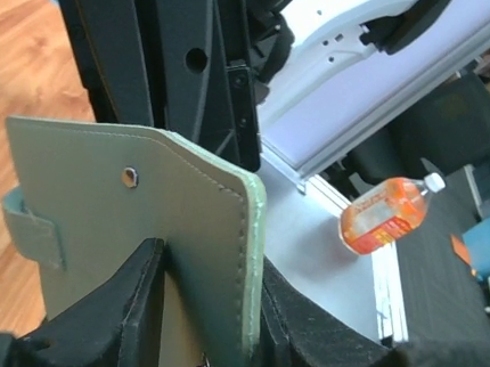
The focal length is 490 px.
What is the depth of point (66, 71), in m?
0.699
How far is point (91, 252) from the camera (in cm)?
18.5
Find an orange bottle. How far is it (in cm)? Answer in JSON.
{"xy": [384, 215], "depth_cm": 87.2}
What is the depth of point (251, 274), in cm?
10.0
